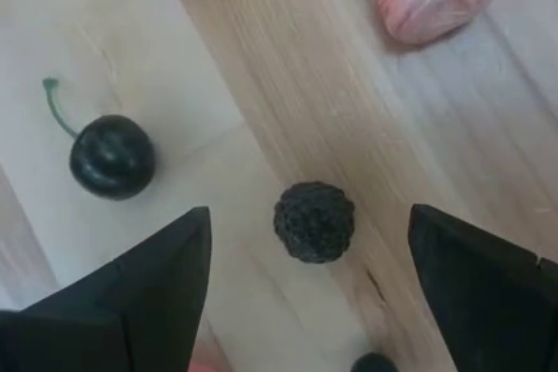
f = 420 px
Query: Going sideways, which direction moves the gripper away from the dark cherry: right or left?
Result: right
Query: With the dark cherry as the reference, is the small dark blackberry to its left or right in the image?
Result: right
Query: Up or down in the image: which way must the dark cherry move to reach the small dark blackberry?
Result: down
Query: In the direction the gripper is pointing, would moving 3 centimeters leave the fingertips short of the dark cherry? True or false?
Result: False
